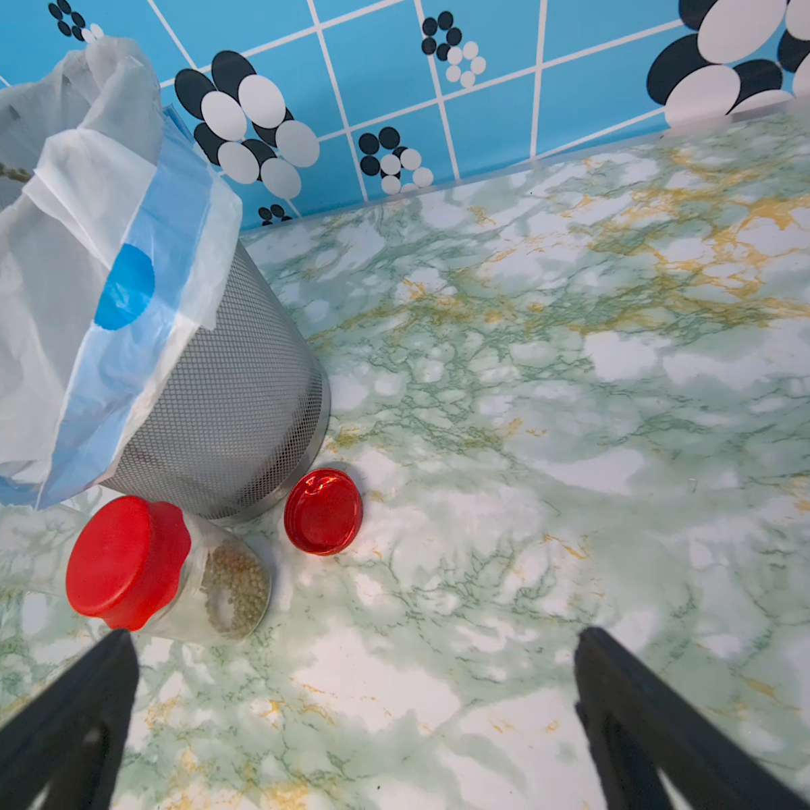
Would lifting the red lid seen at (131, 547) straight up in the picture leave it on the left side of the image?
yes
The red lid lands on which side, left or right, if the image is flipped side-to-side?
right
